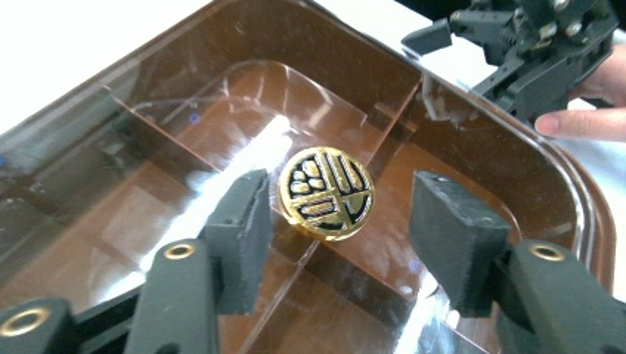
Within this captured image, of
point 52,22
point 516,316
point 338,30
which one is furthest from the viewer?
point 52,22

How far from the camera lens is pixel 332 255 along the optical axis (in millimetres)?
180

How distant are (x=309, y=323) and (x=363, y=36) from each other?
0.17 meters

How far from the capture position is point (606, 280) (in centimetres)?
14.9

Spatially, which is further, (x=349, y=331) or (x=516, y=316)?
(x=349, y=331)

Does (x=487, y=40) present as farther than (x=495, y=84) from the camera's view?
Yes

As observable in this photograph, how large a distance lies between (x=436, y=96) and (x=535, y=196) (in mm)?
88

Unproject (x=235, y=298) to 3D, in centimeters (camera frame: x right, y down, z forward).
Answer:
(-1.8, 2.8, 7.4)

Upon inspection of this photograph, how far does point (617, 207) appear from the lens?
0.851 feet

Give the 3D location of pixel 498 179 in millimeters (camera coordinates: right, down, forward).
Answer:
(126, 1, 217)

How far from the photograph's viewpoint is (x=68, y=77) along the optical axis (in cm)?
22.0

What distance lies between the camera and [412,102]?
0.709 ft

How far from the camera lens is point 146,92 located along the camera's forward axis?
0.604 feet

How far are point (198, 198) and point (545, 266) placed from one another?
0.563 ft

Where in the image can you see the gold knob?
(327, 193)

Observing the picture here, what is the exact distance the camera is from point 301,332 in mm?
168

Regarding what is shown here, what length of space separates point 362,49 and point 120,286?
7.75 inches

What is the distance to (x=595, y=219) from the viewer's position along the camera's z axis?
16.3 centimetres
